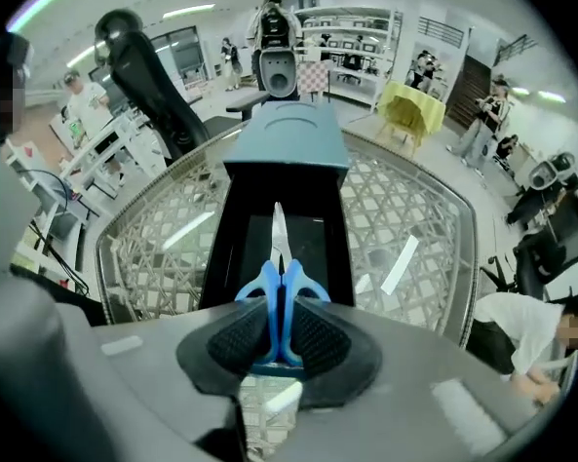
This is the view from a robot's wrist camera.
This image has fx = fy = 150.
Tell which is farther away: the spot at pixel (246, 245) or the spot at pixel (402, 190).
The spot at pixel (402, 190).
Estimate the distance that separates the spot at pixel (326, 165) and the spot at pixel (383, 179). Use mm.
178 mm.
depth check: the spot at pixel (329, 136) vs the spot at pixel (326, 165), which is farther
The spot at pixel (329, 136).
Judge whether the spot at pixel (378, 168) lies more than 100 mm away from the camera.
Yes.
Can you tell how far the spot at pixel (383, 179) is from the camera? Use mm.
250 mm.
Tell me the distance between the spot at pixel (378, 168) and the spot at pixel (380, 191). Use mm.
67 mm.
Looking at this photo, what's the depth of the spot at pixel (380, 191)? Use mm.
237 mm.
